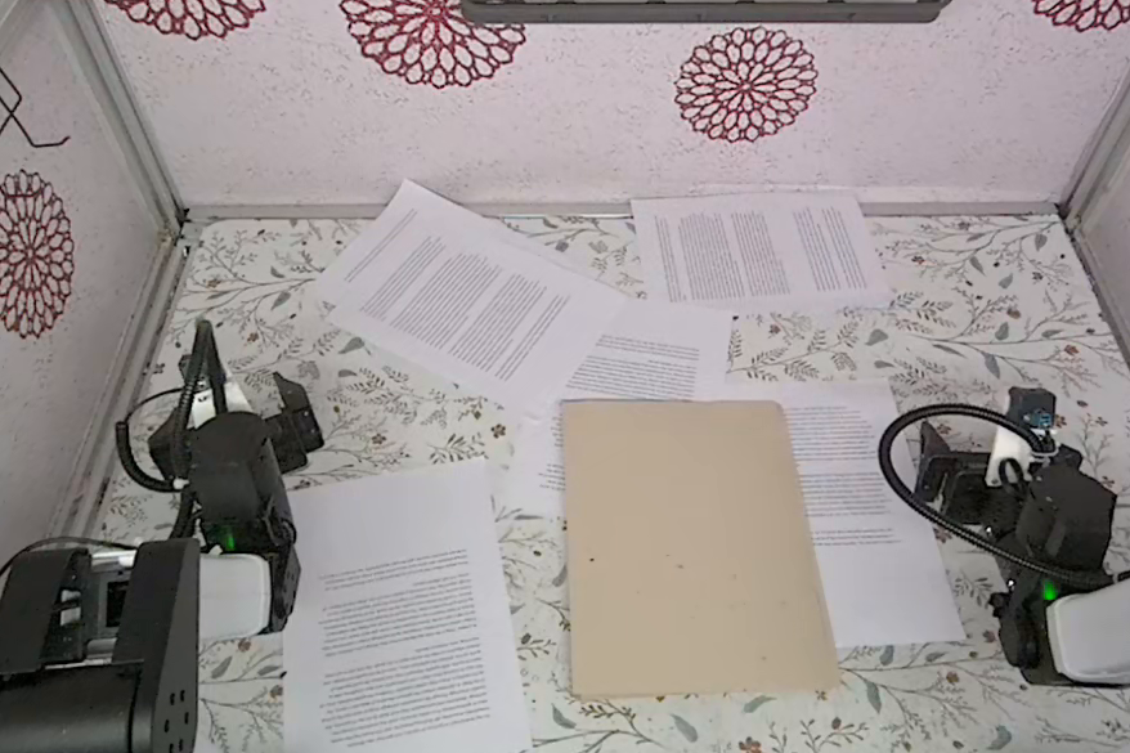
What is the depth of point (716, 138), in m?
1.211
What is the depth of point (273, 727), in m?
0.835
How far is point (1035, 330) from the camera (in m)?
1.119
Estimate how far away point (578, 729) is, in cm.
83.7
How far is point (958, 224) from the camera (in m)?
1.235
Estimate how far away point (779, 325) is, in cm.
112.7
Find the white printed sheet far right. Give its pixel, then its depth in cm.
(792, 254), 119.4 cm
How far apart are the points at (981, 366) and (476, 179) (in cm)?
65.6
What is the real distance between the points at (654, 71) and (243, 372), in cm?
58.6
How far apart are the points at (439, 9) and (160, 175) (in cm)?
43.6
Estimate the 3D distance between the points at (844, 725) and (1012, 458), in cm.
27.4
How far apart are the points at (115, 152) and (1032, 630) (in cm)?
109.4
